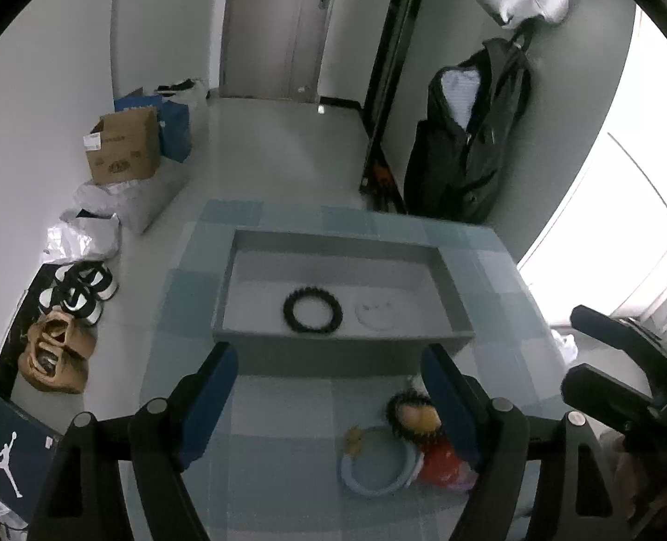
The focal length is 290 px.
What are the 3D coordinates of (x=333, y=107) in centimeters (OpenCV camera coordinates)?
(1.0, -139.8, 216.7)

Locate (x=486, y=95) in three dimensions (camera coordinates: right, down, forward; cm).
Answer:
(29.2, -33.4, 41.1)

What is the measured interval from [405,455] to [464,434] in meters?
0.142

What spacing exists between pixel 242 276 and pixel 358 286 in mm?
111

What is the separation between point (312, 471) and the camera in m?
0.159

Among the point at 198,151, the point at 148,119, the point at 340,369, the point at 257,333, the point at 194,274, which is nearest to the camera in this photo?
the point at 257,333

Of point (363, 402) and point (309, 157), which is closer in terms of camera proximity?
point (363, 402)

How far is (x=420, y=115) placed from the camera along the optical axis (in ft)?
3.057

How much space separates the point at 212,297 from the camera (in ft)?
0.789

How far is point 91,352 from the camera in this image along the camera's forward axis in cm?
51.7

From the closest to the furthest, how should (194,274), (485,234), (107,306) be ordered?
(194,274), (485,234), (107,306)

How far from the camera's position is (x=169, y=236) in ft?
2.784

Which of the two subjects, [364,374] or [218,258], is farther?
[218,258]

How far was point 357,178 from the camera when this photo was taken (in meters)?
1.309

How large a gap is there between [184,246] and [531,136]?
2.052 ft

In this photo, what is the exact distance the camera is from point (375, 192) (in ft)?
3.939

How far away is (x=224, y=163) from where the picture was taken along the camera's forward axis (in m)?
1.223

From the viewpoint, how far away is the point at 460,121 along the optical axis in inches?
17.92

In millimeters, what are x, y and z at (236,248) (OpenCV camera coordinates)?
(-79, -18, 224)

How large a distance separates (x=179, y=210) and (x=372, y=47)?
1.997 meters

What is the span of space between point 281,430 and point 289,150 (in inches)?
57.72

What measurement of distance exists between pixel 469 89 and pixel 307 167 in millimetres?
981

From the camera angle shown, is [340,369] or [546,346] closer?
[340,369]
